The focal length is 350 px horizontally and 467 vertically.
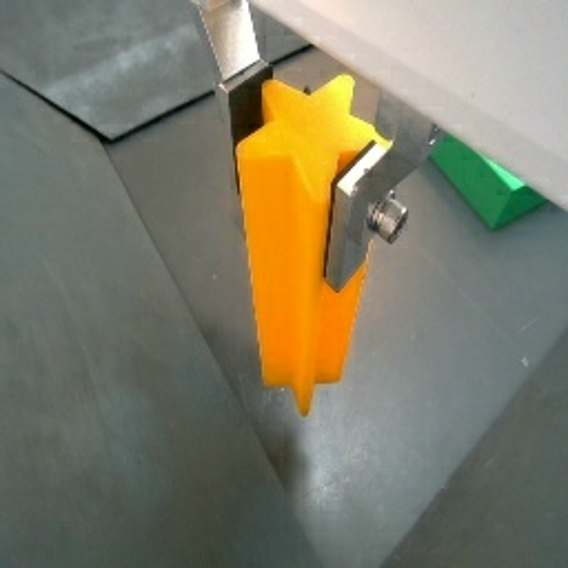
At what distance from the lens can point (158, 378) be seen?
0.27 meters

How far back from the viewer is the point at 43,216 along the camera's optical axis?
0.31 meters

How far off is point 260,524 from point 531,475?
196mm

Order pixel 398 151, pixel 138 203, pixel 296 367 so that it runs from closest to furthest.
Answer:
pixel 398 151 < pixel 296 367 < pixel 138 203

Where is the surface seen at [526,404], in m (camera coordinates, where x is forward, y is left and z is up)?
(0.297, -0.216, -0.079)

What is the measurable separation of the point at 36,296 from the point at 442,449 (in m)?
0.34

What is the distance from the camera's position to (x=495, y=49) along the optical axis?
0.06 metres

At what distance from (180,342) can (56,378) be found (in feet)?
0.36

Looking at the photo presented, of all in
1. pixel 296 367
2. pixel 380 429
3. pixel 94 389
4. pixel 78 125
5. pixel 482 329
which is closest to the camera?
pixel 296 367

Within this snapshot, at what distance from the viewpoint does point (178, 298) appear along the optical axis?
354 millimetres

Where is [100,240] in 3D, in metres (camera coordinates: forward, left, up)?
(0.335, 0.172, 0.032)

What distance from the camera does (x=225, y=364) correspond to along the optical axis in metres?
0.34

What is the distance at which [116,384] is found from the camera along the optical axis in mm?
238

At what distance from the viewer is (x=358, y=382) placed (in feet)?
1.07

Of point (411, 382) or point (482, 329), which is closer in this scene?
point (411, 382)

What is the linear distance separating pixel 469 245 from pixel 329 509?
0.28 meters

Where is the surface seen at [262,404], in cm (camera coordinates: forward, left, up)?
(31.8, 1.4, -8.4)

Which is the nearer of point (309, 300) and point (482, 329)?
point (309, 300)

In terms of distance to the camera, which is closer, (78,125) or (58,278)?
(58,278)

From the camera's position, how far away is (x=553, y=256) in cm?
39.6

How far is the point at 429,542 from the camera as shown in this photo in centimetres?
24.8

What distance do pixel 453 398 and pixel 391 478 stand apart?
86mm

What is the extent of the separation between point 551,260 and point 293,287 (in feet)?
1.27
